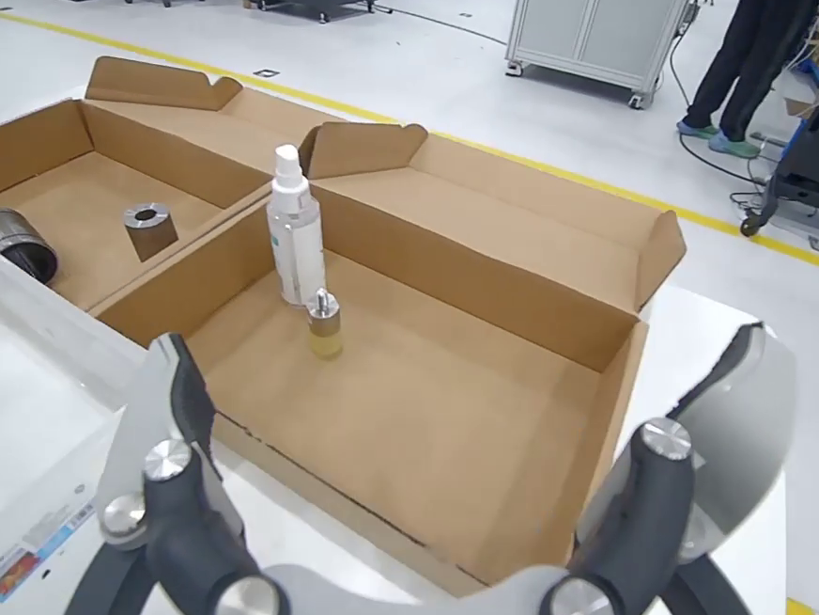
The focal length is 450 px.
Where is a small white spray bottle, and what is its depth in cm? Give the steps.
Pixel: (294, 213)
Opposite edges: (269, 227), (320, 223)
Span in the image = sqrt((320 - 269)^2 + (227 - 223)^2) = 51 px
True span ≈ 3.9 cm
Depth = focal length * true span / span in the image = 450 * 3.9 / 51 = 34.4 cm
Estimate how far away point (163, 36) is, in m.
2.883
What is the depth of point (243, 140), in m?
0.533
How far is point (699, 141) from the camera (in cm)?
242.7
